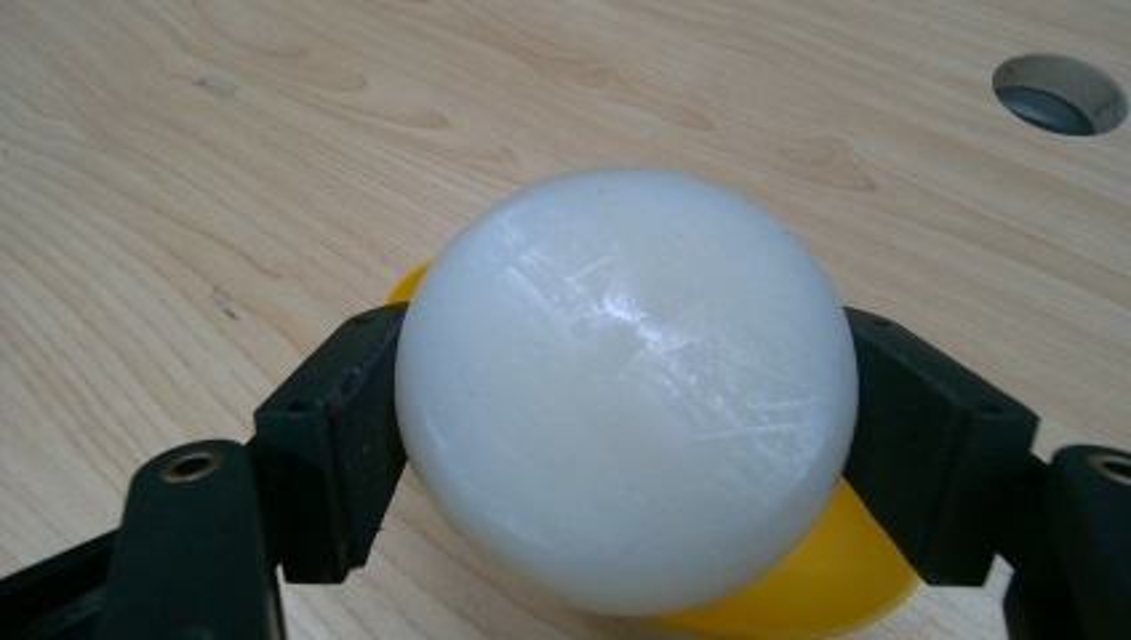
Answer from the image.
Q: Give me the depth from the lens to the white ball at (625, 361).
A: 72 mm.
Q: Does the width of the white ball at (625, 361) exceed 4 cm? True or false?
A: True.
